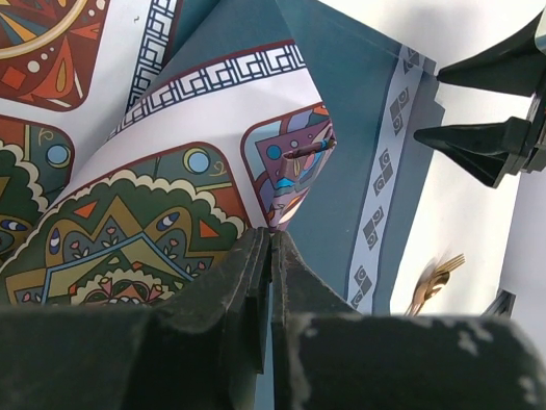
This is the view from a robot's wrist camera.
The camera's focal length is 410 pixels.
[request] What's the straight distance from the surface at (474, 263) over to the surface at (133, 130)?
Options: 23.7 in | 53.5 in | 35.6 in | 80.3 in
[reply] 23.7 in
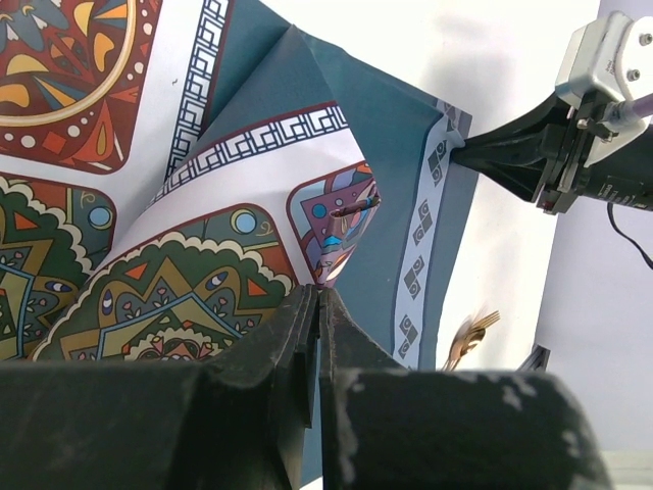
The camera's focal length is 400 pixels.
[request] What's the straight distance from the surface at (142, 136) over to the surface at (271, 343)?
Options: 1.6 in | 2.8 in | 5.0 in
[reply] 5.0 in
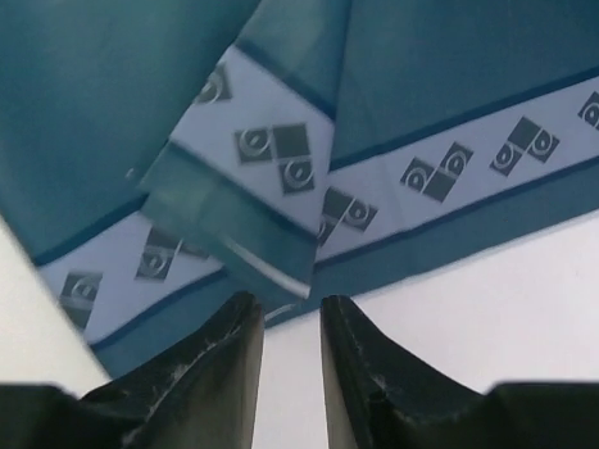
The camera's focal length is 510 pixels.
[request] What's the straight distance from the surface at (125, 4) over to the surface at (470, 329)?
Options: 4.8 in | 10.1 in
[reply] 10.1 in
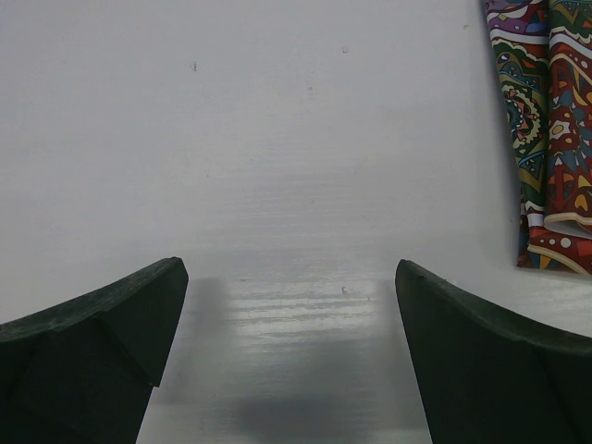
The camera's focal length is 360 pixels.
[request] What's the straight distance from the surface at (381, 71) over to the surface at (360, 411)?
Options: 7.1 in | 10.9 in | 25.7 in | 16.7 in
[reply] 7.1 in
